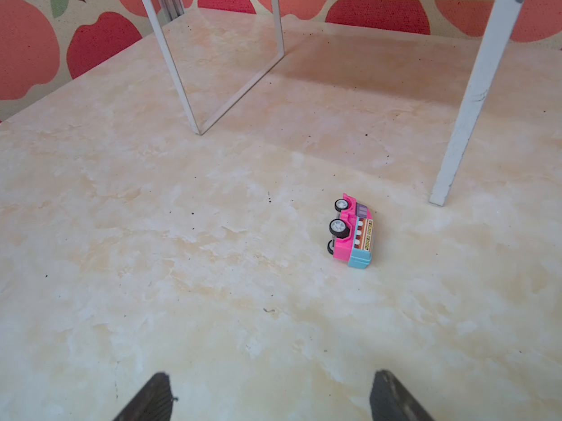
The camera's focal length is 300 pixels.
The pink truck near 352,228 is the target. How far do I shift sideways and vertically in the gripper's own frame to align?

2.5in right, 0.9in down

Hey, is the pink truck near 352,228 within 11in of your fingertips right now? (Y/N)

Y

